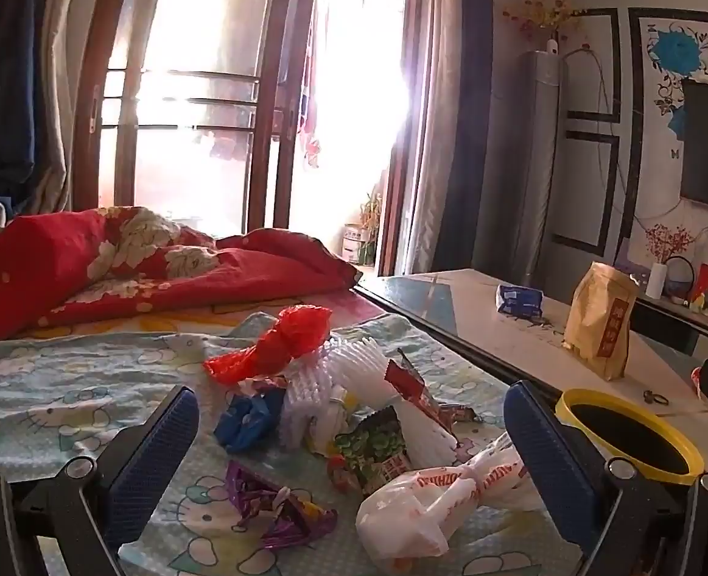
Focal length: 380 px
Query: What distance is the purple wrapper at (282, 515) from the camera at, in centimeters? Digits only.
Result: 20.3
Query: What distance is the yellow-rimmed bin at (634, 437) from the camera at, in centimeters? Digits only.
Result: 47.8
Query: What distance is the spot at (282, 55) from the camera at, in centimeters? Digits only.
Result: 157.6
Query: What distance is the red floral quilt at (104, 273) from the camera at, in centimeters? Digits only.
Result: 56.5
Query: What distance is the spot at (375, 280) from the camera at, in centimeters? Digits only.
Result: 138.7
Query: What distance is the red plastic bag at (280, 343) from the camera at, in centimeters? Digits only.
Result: 35.3
